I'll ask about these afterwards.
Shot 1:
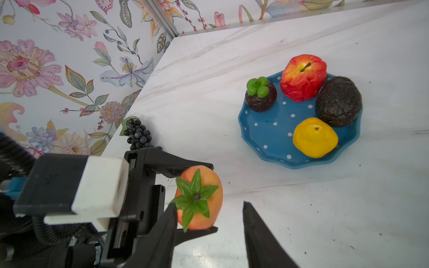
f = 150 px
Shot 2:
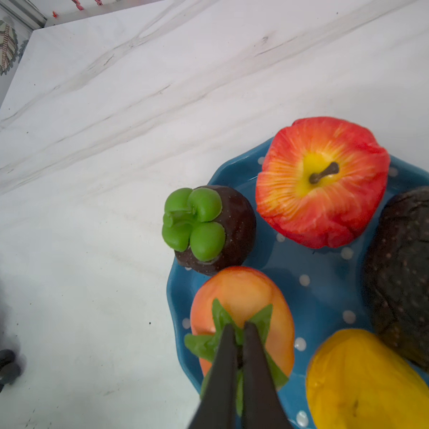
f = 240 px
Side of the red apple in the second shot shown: right.
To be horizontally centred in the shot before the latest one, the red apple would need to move left.
